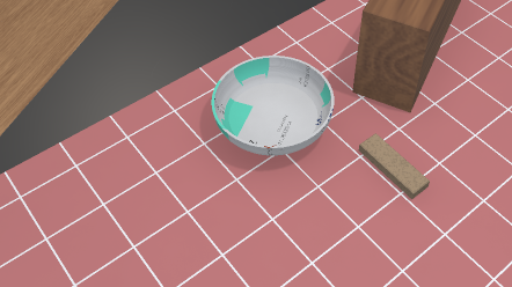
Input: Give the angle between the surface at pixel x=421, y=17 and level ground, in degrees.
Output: 0
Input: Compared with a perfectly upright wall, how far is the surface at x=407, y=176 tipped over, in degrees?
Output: 89
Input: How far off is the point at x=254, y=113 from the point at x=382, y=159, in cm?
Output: 10.8
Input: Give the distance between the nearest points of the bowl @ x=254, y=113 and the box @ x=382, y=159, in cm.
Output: 2.8
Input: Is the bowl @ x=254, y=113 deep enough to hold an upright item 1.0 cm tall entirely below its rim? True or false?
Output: True
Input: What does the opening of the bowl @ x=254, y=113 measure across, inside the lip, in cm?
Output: 9.0
